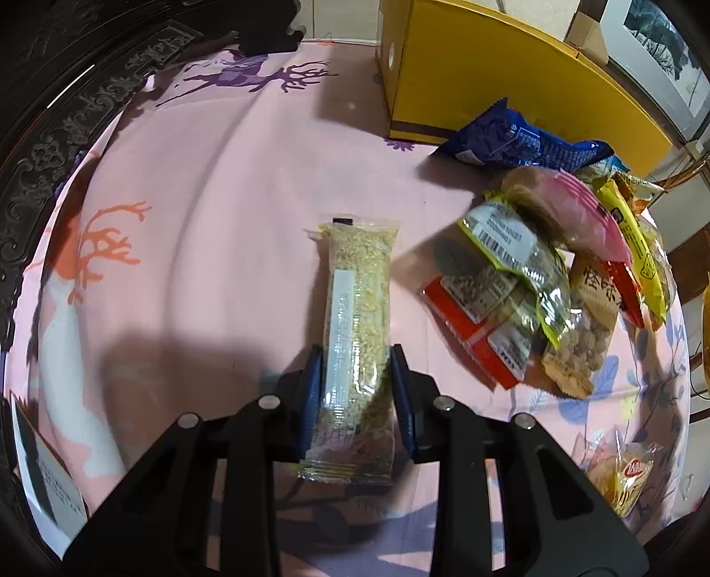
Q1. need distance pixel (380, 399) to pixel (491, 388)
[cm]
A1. roughly 6.8 cm

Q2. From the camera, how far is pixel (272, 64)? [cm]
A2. roughly 26.6 cm

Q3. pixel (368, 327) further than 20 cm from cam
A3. nope

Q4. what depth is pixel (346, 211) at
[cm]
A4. roughly 16.5 cm

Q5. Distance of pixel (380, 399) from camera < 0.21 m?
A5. yep

